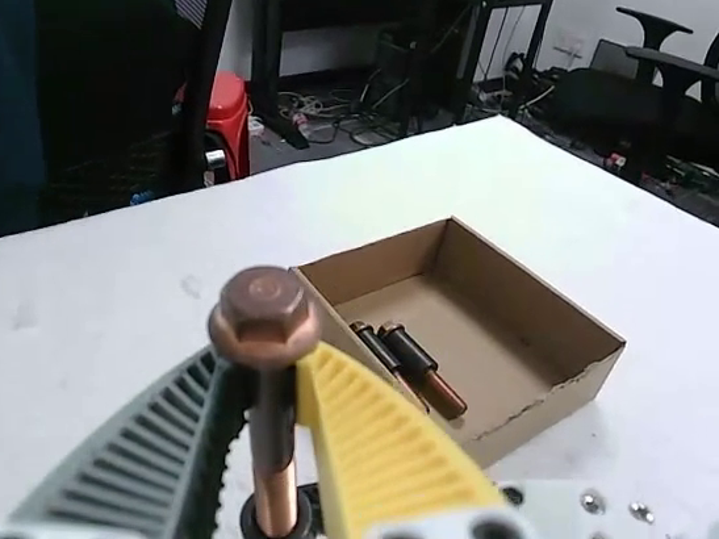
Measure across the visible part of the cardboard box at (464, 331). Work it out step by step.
Actual size ≈ 16.6 cm
Endpoints: (359, 248), (568, 415)
Apparent size = √((568 − 359)² + (415 − 248)²) = 268 px
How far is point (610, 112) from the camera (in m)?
1.726
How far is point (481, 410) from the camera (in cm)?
36.6
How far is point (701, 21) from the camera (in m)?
2.148
